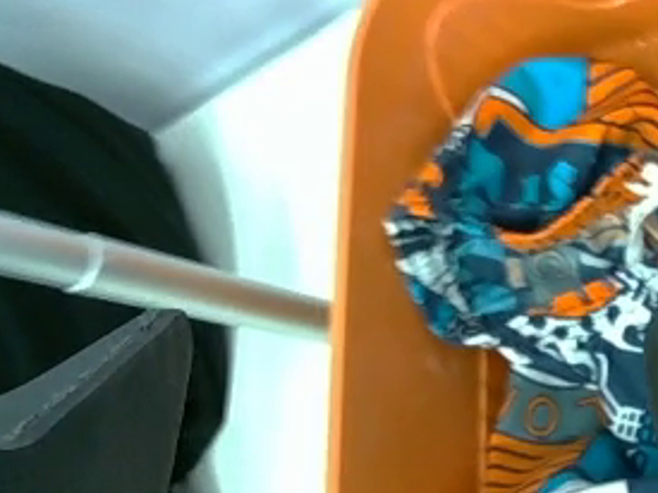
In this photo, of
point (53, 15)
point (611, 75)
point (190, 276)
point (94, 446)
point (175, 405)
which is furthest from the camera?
point (53, 15)

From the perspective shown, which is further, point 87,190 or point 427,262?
point 87,190

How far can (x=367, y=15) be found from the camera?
0.449m

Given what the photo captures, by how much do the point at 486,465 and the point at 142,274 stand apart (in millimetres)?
197

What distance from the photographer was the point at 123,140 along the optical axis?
0.687 m

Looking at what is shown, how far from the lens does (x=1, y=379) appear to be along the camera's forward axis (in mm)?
551

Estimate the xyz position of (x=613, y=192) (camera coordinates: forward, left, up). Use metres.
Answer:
(0.434, -0.135, 0.025)

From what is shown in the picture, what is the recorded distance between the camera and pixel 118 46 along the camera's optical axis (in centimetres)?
74.3

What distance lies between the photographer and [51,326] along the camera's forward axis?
1.895ft

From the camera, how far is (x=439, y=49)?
0.481 m

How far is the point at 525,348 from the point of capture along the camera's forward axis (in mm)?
446

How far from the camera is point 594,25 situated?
0.498 meters

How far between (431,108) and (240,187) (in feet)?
0.906

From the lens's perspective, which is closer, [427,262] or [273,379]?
[427,262]

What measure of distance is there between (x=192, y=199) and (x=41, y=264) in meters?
0.391

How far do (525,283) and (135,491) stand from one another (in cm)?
33.3

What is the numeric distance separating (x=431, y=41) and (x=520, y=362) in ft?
0.554

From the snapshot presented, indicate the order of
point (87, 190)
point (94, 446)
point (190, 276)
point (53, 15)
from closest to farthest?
point (94, 446) → point (190, 276) → point (87, 190) → point (53, 15)

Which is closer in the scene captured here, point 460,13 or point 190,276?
point 190,276

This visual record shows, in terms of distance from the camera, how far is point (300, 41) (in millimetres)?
729

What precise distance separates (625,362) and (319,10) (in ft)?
1.327

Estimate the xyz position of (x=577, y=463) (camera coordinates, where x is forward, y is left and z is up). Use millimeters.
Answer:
(414, -112, -97)

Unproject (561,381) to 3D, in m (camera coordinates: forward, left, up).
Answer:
(0.467, -0.117, -0.068)
